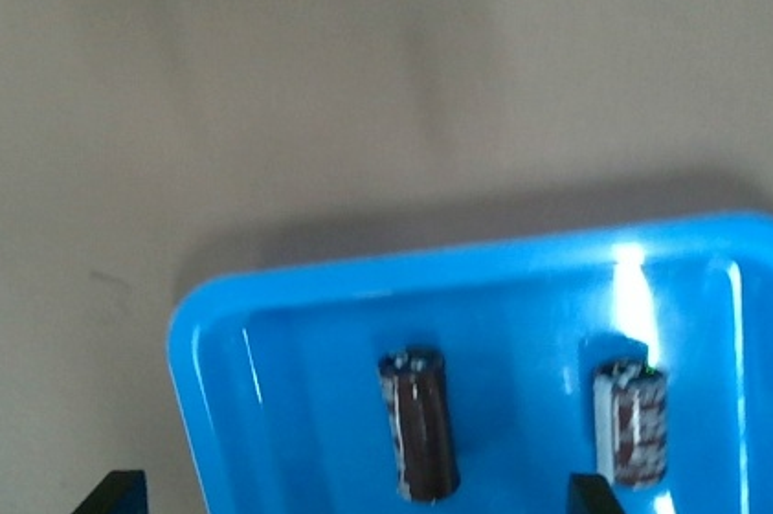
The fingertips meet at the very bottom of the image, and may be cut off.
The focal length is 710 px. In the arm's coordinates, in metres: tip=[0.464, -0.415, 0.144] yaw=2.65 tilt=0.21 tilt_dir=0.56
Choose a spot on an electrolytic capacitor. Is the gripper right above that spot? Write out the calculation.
Electrolytic capacitor: at (627, 386)
Spot straight below the gripper: (414, 294)
Gap right in the image ≈ 0.087 m
Gap up in the image ≈ -0.028 m
Image right, in the arm's axes = (cos(yaw), sin(yaw)) = (cos(2.65), sin(2.65)) = (-0.882, 0.472)
Image up, in the arm's axes = (-sin(yaw), cos(yaw)) = (-0.472, -0.882)
Move = gap right × image right + gap up × image up = 0.087 × (-0.882, 0.472) + (-0.028) × (-0.472, -0.882) = (-0.064, 0.066) m
Target = tip + move = (0.464, -0.415) + (-0.064, 0.066) = (0.400, -0.349) m
Length of the move = √((-0.064)² + 0.066²) = 0.092 m
Lined up (within 0.02 m)? 0.092 ≥ 0.02, so no
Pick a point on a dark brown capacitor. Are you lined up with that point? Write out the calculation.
Dark brown capacitor: at (415, 371)
Spot straight below the gripper: (414, 294)
Gap right in the image ≈ 0.003 m
Gap up in the image ≈ -0.025 m
Image right, in the arm's axes = (cos(yaw), sin(yaw)) = (cos(2.65), sin(2.65)) = (-0.882, 0.472)
Image up, in the arm's axes = (-sin(yaw), cos(yaw)) = (-0.472, -0.882)
Move = gap right × image right + gap up × image up = 0.003 × (-0.882, 0.472) + (-0.025) × (-0.472, -0.882) = (0.009, 0.023) m
Target = tip + move = (0.464, -0.415) + (0.009, 0.023) = (0.473, -0.392) m
Length of the move = √(0.009² + 0.023²) = 0.025 m
Lined up (within 0.02 m)? 0.025 ≥ 0.02, so no
